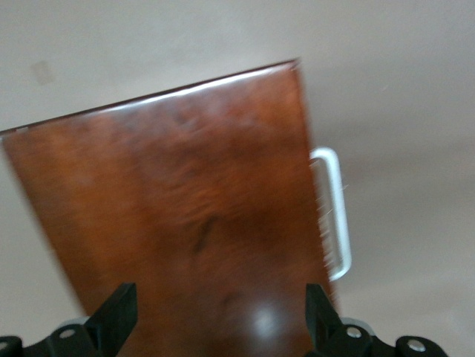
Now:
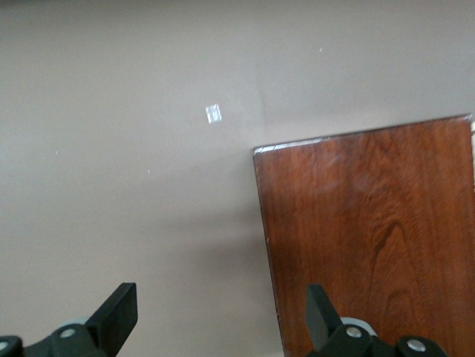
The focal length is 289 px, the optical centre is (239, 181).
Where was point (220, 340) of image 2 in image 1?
hidden
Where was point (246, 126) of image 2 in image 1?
[90, 86]
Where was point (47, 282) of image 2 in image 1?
out of view
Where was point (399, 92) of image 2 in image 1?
[281, 25]
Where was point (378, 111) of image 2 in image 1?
[255, 53]
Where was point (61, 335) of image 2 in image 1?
on the gripper
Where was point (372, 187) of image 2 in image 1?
[173, 173]
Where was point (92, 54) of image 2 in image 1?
out of view
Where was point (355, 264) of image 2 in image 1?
[170, 270]
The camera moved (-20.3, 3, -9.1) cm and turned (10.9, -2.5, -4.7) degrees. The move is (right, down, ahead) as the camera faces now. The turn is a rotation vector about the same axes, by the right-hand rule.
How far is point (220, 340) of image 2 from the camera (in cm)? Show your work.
Match in image 1: hidden, so can't triangulate
Depth ≈ 58.4 cm
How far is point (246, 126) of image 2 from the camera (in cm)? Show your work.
Match in image 1: (90, 86)
Lens distortion: small
Corrected for the turn = (90, 86) rotated by (-10.9, 2.5, 4.7) degrees = (117, 135)
Shift in x = 117 − 246 = -129 px
Pixels from centre = 117 − 239 = -122 px
Depth = (focal length × move right − pixels from centre × move ahead) / shift = (289 × (-20.3) − (-122) × (-9.1)) / (-129) = (-5866.7 − 1110.2) / (-129) = -6976.9 / (-129) = 54.1 cm
